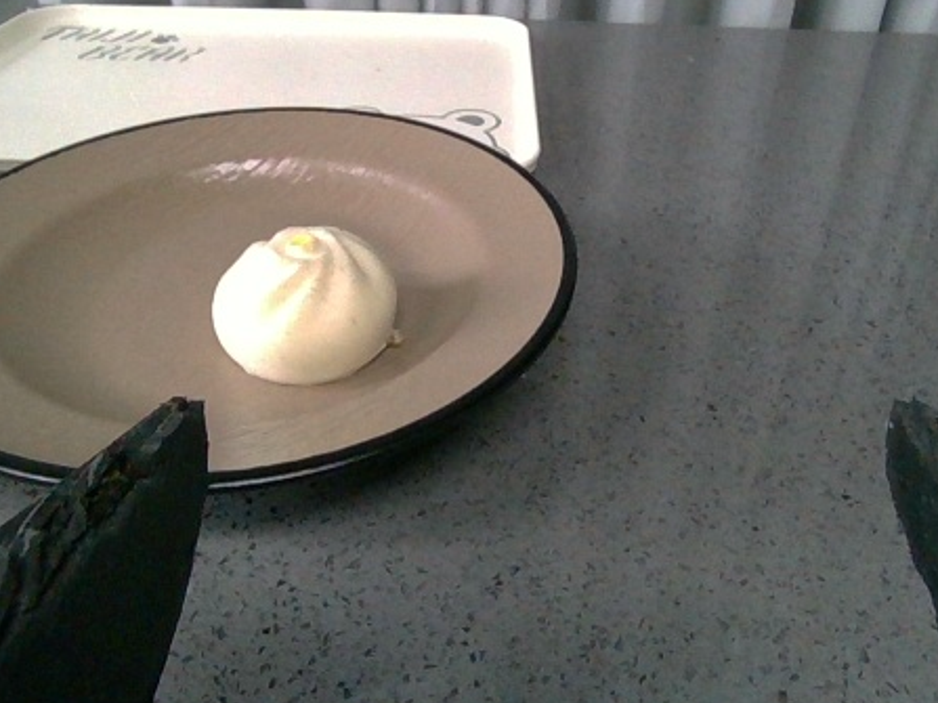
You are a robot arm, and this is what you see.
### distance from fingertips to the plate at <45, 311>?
24.0 cm.

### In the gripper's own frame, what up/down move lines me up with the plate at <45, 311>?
9.6 cm down.

